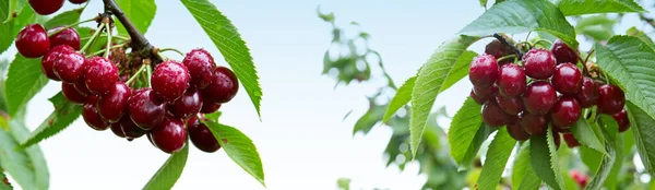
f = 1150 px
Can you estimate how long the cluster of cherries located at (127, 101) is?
137mm
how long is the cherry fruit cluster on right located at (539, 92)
111mm
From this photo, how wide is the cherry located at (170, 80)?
25mm
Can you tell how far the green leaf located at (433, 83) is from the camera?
758mm
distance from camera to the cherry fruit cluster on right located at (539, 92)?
797mm
